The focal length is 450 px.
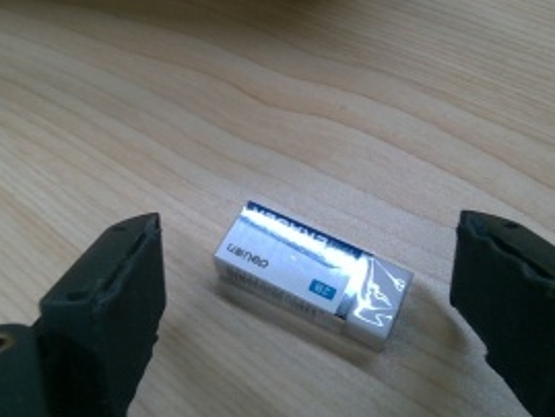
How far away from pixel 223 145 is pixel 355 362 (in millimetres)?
71

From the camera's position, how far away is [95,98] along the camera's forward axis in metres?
0.145

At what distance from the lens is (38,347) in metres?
0.061

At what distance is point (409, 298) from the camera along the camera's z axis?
0.111m

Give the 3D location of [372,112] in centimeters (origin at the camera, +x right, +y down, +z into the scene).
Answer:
(3.0, -3.0, 14.0)

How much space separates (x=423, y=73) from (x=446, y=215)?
0.054 m

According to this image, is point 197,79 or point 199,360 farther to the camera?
point 197,79

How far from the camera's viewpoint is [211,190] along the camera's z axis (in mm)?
126

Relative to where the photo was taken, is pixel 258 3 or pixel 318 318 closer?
pixel 318 318

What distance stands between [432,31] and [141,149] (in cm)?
10.8

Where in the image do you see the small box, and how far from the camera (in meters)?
(310,273), 0.102 meters

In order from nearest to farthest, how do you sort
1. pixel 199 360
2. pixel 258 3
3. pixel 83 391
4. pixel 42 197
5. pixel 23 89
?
pixel 83 391
pixel 199 360
pixel 42 197
pixel 23 89
pixel 258 3

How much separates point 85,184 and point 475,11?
14.8 cm

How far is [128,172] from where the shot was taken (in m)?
0.130

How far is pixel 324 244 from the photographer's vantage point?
10.5cm

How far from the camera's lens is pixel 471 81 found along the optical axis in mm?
147

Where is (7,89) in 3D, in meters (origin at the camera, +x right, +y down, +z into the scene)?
(-0.090, -0.039, 0.147)

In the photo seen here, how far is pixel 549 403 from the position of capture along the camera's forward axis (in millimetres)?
67
